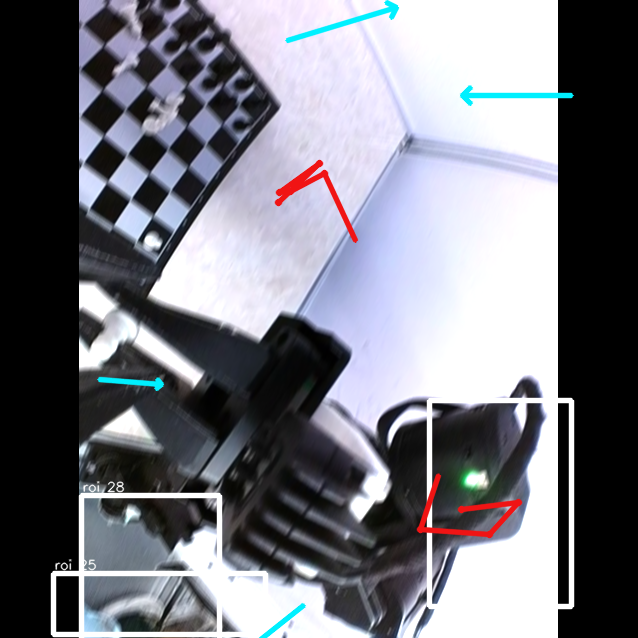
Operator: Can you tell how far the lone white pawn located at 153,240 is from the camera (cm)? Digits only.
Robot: 32.9
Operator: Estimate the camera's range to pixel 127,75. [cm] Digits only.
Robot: 23.8
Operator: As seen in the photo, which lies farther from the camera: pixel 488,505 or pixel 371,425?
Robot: pixel 371,425
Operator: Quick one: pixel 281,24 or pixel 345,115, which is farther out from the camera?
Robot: pixel 345,115
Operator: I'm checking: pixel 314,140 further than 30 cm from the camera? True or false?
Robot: true
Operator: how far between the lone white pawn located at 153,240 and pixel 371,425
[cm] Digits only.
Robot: 41.3
